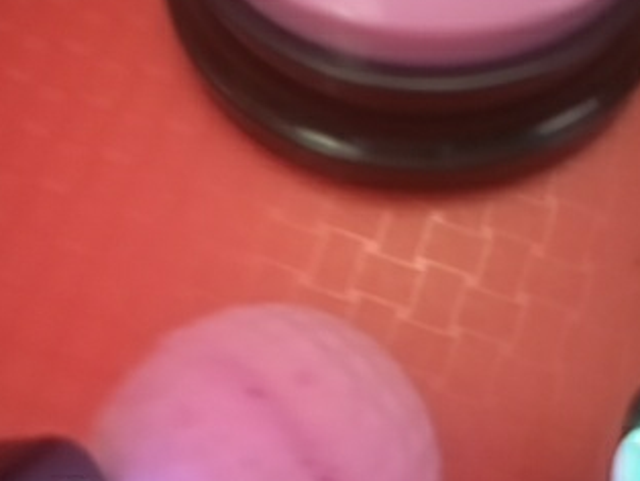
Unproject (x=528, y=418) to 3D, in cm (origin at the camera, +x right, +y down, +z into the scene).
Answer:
(3.2, 2.7, 10.0)

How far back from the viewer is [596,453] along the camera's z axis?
0.322 feet

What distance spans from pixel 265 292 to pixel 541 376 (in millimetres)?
45

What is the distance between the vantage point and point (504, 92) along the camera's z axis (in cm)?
9.5

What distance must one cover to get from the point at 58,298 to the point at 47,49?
4.7 centimetres

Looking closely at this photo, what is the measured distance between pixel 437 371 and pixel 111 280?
0.180 ft

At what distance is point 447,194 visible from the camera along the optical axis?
0.363ft

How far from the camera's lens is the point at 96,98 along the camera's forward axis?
0.399ft

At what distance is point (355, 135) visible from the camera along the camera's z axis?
0.10 m

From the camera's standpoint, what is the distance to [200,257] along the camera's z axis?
0.11 m

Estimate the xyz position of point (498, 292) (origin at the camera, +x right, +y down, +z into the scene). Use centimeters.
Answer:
(2.8, 0.8, 10.6)

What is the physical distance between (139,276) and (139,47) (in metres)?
0.04

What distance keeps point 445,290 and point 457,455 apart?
25 millimetres

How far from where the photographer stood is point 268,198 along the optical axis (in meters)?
0.11

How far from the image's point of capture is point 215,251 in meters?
0.11

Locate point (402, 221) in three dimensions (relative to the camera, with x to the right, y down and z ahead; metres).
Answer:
(0.013, -0.003, 0.110)

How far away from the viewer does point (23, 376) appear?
0.11 m
